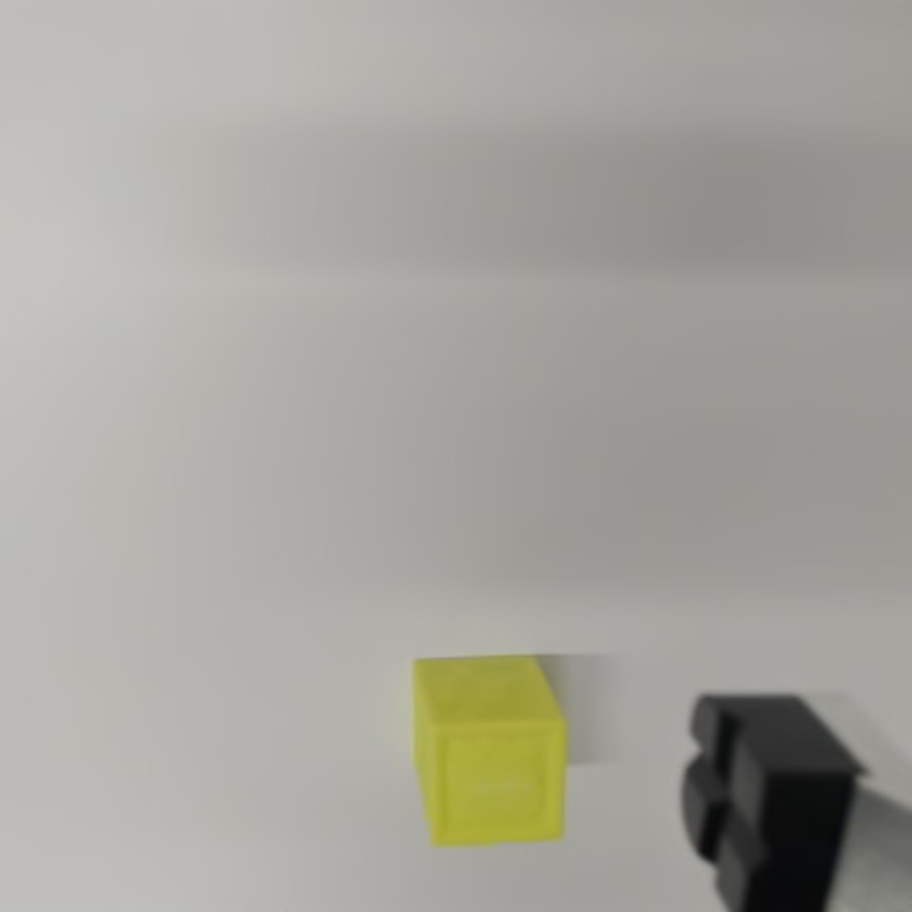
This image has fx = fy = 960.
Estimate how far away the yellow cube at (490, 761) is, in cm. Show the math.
Physical size ~ 7.6 cm
Edge pixels: (484, 655), (496, 843)
Apparent size = sqrt((496 - 484)**2 + (843 - 655)**2) = 188 px
Depth = focal length * physical size / apparent size = 960 * 7.6 / 188 = 38.8 cm
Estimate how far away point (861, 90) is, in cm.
36.8
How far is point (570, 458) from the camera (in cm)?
40.5
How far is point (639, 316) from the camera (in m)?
0.389
